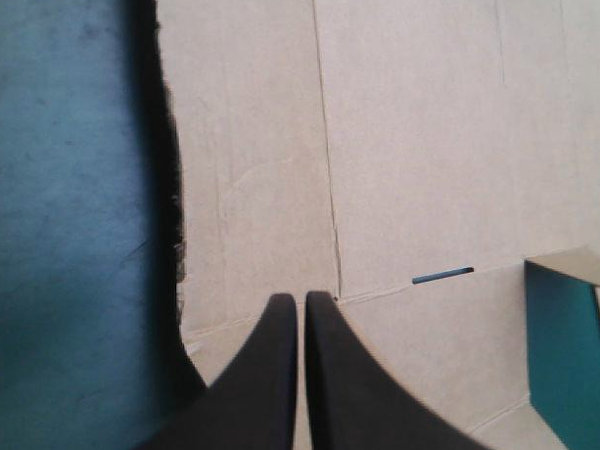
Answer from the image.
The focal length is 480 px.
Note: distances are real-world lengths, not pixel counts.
Between pixel <222, 25> and pixel <433, 316>, the distance is 21.3 cm.
The distance between the lens and pixel <222, 25> is 23.5 cm.
The z-distance from the camera to pixel <253, 81> is 24.3 cm.
Of the two, pixel <433, 316> and pixel <227, 306>, the one nearest the camera is pixel <227, 306>.
The camera sees pixel <209, 247> at a depth of 22.6 cm.
